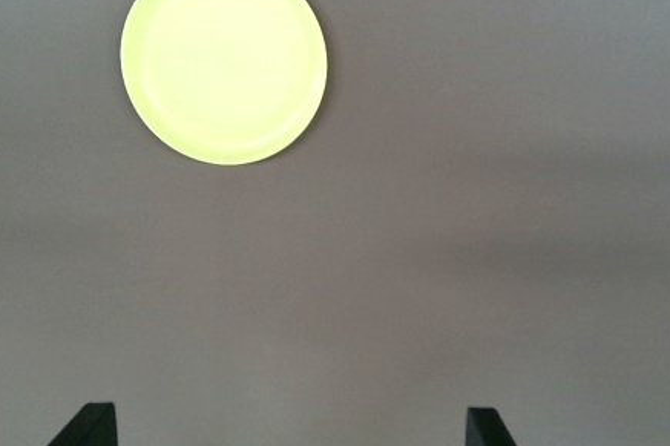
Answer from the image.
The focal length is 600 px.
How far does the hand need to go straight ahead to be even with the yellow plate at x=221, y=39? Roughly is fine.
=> 40 centimeters
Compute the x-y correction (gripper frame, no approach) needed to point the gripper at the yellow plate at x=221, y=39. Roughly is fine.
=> 9 centimeters left, then 17 centimeters up
